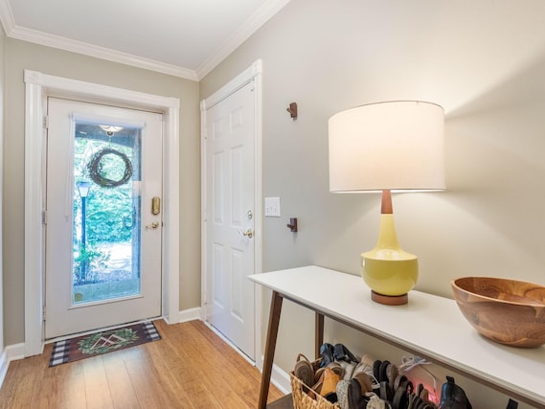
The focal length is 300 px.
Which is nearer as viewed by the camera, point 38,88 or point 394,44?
point 394,44

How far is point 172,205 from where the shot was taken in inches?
108

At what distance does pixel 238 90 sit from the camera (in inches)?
88.6

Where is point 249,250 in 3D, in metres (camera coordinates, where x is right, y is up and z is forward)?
(-0.16, -0.32, 2.11)

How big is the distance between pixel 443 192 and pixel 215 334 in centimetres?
218

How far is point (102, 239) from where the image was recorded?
262cm

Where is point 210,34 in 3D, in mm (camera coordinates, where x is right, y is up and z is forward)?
(-455, 1247, 2202)

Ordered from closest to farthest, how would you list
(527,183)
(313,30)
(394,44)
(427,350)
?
(427,350) → (527,183) → (394,44) → (313,30)

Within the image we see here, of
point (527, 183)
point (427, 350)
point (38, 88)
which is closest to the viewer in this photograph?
point (427, 350)

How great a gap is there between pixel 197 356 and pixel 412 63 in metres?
2.23

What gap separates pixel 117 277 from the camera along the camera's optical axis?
2.70 m

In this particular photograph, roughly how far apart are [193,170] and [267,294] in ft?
4.87

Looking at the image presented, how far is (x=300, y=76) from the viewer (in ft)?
5.47

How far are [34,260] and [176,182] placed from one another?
1.18 meters

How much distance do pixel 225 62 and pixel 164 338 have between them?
7.59 feet

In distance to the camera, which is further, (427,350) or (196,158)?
(196,158)

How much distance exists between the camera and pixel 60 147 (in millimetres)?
2435

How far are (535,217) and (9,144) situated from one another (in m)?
2.94

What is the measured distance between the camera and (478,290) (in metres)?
0.81

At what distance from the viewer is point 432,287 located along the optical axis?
41.1 inches

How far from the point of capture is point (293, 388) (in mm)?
1125

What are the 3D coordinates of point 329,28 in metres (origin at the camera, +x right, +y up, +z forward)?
(0.29, 0.89, 1.49)

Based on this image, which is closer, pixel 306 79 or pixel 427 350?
pixel 427 350
